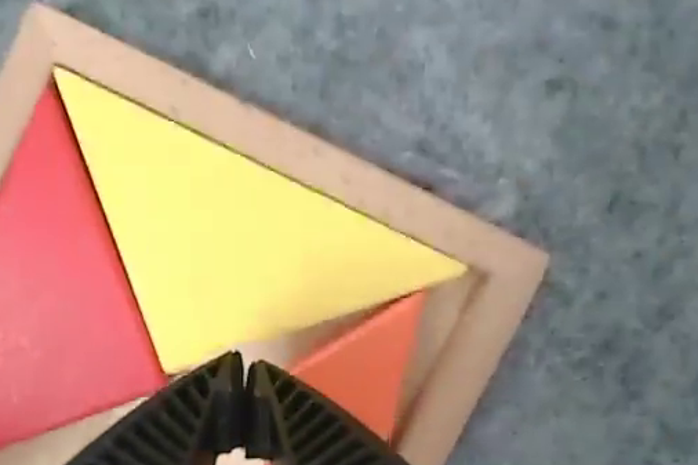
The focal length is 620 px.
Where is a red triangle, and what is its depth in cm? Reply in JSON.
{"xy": [40, 345], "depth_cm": 13.3}
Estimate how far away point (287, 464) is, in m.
0.096
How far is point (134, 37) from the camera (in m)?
0.138
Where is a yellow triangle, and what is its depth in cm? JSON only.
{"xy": [237, 254], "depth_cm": 13.2}
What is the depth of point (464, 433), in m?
0.145
